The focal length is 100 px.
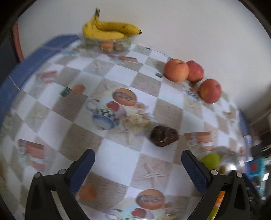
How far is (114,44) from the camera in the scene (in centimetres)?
25.1

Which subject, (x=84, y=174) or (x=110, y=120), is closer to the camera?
(x=84, y=174)

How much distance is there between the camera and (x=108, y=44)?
247 millimetres

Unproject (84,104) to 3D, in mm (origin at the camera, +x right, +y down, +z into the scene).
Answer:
(-103, -28, 182)

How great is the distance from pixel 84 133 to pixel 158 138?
0.12 meters

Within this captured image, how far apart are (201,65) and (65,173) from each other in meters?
0.48

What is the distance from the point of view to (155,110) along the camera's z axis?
0.21m

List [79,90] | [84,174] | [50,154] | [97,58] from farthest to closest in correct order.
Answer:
1. [97,58]
2. [79,90]
3. [50,154]
4. [84,174]

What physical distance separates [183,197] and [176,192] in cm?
2.4

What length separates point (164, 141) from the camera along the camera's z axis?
0.16 m

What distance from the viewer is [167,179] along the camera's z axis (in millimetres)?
157

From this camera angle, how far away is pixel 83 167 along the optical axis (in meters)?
0.08

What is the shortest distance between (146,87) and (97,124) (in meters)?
0.14

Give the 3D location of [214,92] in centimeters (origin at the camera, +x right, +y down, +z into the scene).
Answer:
(22.4, -7.6, 23.4)

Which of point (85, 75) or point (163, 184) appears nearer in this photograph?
point (163, 184)

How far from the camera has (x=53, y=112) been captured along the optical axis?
0.16 m

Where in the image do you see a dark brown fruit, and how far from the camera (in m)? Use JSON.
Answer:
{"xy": [163, 138], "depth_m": 0.159}

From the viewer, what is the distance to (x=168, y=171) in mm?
164
